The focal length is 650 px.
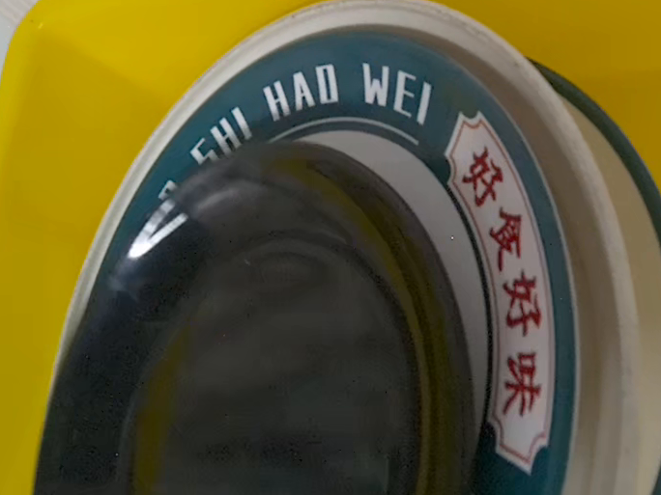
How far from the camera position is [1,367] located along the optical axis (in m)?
0.23

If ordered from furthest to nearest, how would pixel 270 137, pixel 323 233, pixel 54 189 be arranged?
1. pixel 54 189
2. pixel 270 137
3. pixel 323 233

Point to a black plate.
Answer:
(290, 405)

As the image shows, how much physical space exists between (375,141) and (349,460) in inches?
3.06

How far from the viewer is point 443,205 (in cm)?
16.0

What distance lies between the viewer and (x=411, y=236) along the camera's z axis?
157mm

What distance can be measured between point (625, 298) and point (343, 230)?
0.08 m

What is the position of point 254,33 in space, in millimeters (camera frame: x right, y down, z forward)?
(-23, -66, 210)

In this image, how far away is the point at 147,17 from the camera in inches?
8.93

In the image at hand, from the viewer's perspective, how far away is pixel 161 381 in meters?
0.21

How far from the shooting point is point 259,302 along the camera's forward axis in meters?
0.19

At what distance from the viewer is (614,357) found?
114 mm

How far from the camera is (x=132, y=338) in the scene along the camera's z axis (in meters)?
0.22

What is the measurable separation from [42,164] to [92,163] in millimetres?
18

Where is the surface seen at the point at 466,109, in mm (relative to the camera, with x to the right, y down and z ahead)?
(34, -32, 153)

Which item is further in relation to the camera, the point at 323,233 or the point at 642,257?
the point at 323,233

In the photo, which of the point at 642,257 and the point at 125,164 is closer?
the point at 642,257

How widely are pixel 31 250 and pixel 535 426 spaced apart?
7.15 inches
